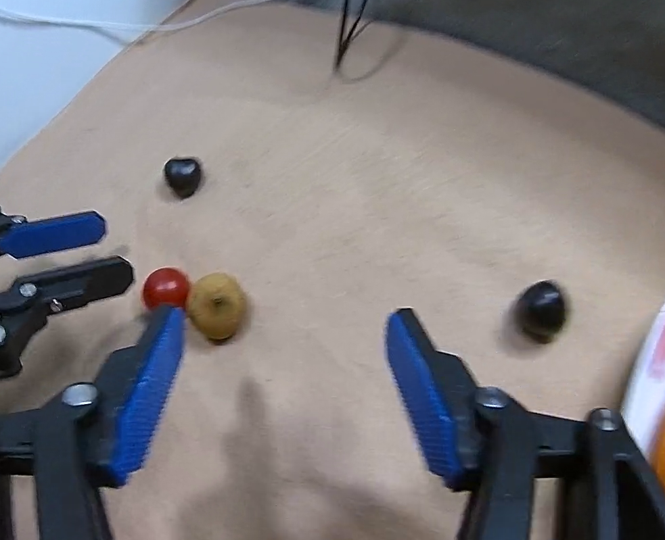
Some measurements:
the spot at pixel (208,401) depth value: 0.17 m.
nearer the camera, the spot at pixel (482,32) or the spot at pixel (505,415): The spot at pixel (505,415).
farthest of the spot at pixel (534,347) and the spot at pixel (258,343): The spot at pixel (258,343).
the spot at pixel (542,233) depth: 0.18 m.
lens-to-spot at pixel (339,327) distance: 0.18 m.
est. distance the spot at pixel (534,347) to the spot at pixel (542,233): 0.05 m.
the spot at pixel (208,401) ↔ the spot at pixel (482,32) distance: 0.27 m.
